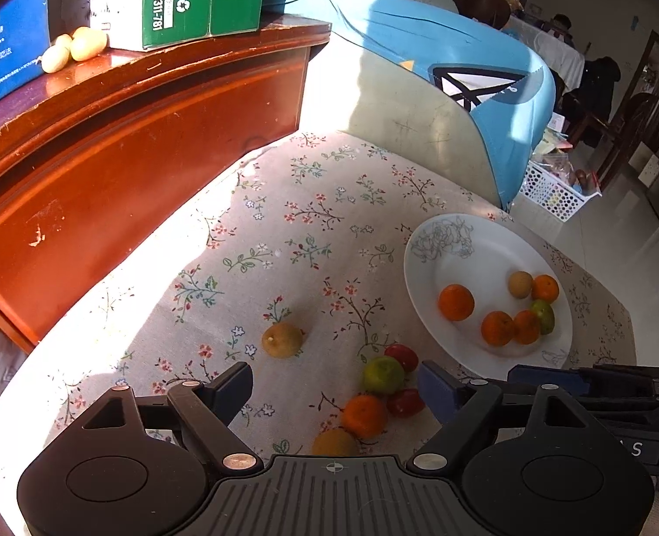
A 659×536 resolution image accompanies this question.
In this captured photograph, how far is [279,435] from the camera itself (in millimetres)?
193

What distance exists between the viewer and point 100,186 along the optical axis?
0.21m

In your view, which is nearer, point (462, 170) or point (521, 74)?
point (521, 74)

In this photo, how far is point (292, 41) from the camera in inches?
11.59

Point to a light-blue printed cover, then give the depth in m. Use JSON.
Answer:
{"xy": [479, 74], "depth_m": 0.299}

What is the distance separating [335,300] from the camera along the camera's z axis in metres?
0.27

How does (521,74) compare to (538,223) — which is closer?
(521,74)

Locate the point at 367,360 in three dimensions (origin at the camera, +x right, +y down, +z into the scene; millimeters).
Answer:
(29, 70, 239)

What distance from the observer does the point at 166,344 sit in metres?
0.22

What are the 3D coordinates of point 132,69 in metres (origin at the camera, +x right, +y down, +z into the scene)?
(-0.137, -0.140, 0.164)

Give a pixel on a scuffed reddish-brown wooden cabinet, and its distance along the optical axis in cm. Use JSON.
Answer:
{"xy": [130, 162], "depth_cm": 22.7}

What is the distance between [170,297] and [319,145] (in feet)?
0.90

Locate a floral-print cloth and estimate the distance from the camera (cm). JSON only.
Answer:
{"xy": [318, 231], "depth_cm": 31.9}

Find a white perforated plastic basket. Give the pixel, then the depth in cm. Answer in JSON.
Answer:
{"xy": [553, 192], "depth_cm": 102.8}

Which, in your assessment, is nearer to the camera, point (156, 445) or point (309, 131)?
point (156, 445)

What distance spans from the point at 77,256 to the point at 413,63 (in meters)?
0.41

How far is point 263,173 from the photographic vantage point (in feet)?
1.17

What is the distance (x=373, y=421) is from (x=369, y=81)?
390 millimetres

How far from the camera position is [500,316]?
9.81 inches

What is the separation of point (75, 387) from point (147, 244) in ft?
0.49

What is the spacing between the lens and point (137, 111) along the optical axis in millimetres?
204
